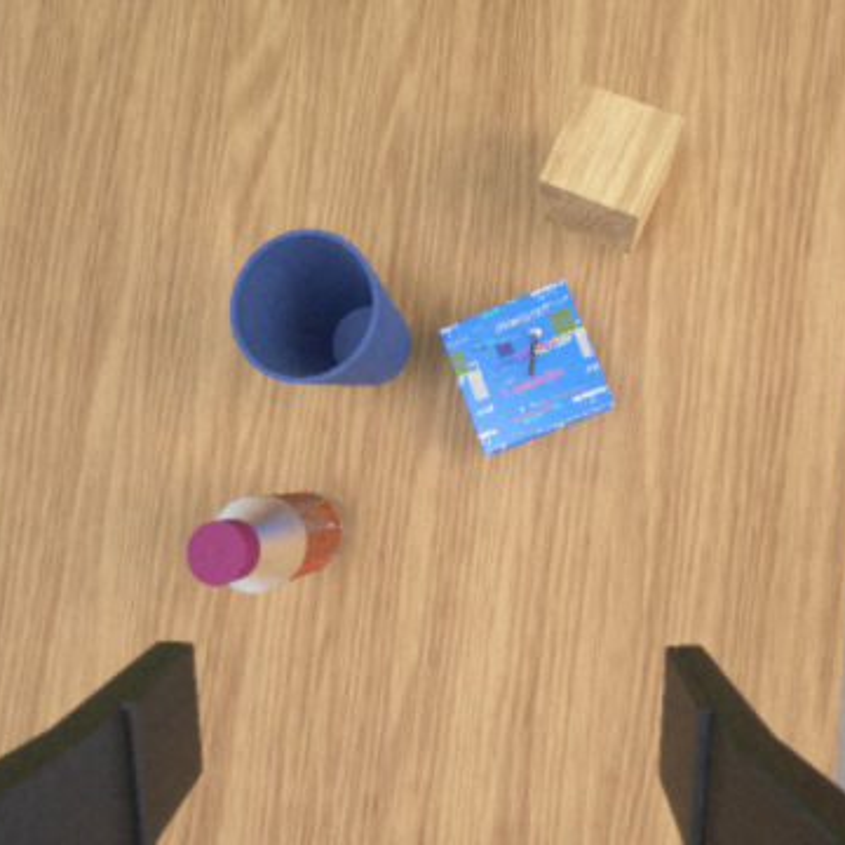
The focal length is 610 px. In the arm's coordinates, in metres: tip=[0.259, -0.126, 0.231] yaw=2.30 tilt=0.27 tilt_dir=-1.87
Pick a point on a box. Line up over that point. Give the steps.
Box: pixel (505, 379)
Going straight down, the gripper lands at: (540, 530)
Offset right in the picture: about -0.019 m
Offset up in the picture: about 0.088 m
Picture right, in the arm's axes = (cos(yaw), sin(yaw)) = (cos(2.30), sin(2.30)) = (-0.666, 0.746)
Picture up, in the arm's axes = (-sin(yaw), cos(yaw)) = (-0.746, -0.666)
Move = offset right * picture right + offset up * picture up = -0.019 * (-0.666, 0.746) + 0.088 * (-0.746, -0.666) = (-0.053, -0.073) m
Target = tip + move = (0.259, -0.126) + (-0.053, -0.073) = (0.206, -0.199) m
Distance to move = sqrt((-0.053)^2 + (-0.073)^2) = 0.090 m
Lined up to begin with (within 0.02 m)? 0.090 >= 0.02, so no
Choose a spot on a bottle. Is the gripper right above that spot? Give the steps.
Bottle: pixel (268, 541)
Going straight down, the gripper lands at: (540, 530)
Offset right in the picture: about -0.126 m
Offset up in the picture: about 0.001 m
Picture right, in the arm's axes = (cos(yaw), sin(yaw)) = (cos(2.30), sin(2.30)) = (-0.666, 0.746)
Picture up, in the arm's axes = (-sin(yaw), cos(yaw)) = (-0.746, -0.666)
Move = offset right * picture right + offset up * picture up = -0.126 * (-0.666, 0.746) + 0.001 * (-0.746, -0.666) = (0.083, -0.095) m
Target = tip + move = (0.259, -0.126) + (0.083, -0.095) = (0.342, -0.221) m
Distance to move = sqrt(0.083^2 + (-0.095)^2) = 0.126 m
Lined up (within 0.02 m)? 0.126 >= 0.02, so no
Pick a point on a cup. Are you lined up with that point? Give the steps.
Cup: pixel (318, 313)
Going straight down, the gripper lands at: (540, 530)
Offset right in the picture: about -0.131 m
Offset up in the picture: about 0.128 m
Picture right, in the arm's axes = (cos(yaw), sin(yaw)) = (cos(2.30), sin(2.30)) = (-0.666, 0.746)
Picture up, in the arm's axes = (-sin(yaw), cos(yaw)) = (-0.746, -0.666)
Move = offset right * picture right + offset up * picture up = -0.131 * (-0.666, 0.746) + 0.128 * (-0.746, -0.666) = (-0.008, -0.183) m
Target = tip + move = (0.259, -0.126) + (-0.008, -0.183) = (0.251, -0.309) m
Distance to move = sqrt((-0.008)^2 + (-0.183)^2) = 0.183 m
Lined up (within 0.02 m)? 0.183 >= 0.02, so no
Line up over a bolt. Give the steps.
Bolt: pixel (533, 350)
Going straight down, the gripper lands at: (540, 530)
Offset right in the picture: about -0.002 m
Offset up in the picture: about 0.103 m
Picture right, in the arm's axes = (cos(yaw), sin(yaw)) = (cos(2.30), sin(2.30)) = (-0.666, 0.746)
Picture up, in the arm's axes = (-sin(yaw), cos(yaw)) = (-0.746, -0.666)
Move = offset right * picture right + offset up * picture up = -0.002 * (-0.666, 0.746) + 0.103 * (-0.746, -0.666) = (-0.076, -0.070) m
Target = tip + move = (0.259, -0.126) + (-0.076, -0.070) = (0.183, -0.196) m
Distance to move = sqrt((-0.076)^2 + (-0.070)^2) = 0.103 m
Lined up to begin with (within 0.02 m)? 0.103 >= 0.02, so no
